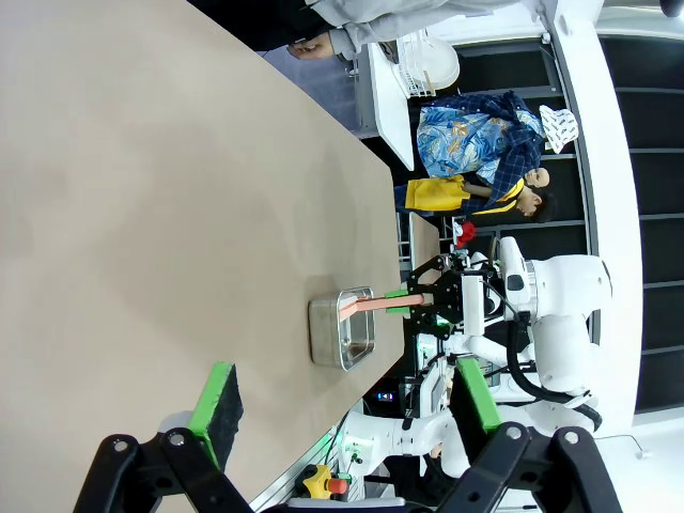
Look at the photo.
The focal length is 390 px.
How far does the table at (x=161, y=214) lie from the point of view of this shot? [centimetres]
32.9 centimetres

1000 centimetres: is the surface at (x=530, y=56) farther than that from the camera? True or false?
false

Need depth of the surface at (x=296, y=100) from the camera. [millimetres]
603 millimetres

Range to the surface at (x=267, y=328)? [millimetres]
486 millimetres

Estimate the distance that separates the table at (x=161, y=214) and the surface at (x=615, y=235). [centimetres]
465.1 centimetres

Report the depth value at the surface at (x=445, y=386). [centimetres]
265.3 centimetres

